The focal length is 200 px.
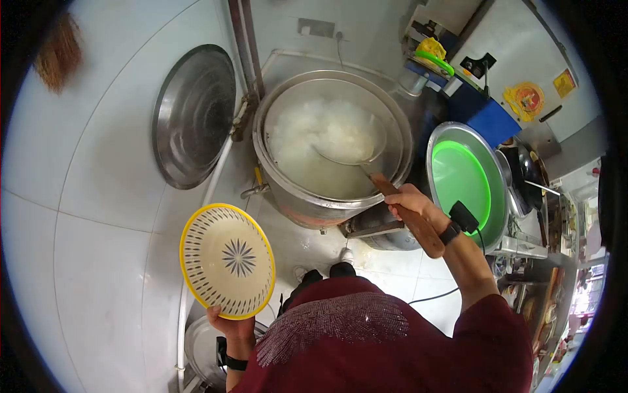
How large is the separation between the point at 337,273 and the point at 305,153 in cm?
70.6

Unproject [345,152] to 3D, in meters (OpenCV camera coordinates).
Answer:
(0.126, -0.163, 0.647)

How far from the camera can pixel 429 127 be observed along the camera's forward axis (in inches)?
23.52

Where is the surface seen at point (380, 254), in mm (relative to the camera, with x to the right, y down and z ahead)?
(512, 373, 1312)

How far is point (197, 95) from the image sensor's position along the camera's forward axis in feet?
1.324

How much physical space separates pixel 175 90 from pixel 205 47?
0.177 metres

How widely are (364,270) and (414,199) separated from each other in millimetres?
986

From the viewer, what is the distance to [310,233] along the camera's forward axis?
1269mm

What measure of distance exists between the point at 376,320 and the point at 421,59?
1.666 feet

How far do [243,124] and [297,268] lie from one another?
91.4cm

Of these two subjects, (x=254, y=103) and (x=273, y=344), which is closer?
(x=273, y=344)

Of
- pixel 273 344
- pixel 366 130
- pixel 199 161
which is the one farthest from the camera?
pixel 366 130

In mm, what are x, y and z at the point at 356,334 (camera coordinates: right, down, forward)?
(56, 152, 188)

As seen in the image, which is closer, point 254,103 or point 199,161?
point 199,161

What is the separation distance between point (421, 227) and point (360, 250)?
3.349 ft

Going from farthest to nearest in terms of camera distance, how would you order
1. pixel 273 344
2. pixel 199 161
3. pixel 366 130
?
pixel 366 130 > pixel 199 161 > pixel 273 344

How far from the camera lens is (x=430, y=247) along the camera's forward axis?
11.13 inches

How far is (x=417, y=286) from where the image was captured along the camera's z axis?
1.256 m

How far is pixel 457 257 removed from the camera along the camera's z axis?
0.279 meters

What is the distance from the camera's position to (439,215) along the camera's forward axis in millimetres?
316

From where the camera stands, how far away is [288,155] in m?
0.656

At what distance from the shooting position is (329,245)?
1282mm
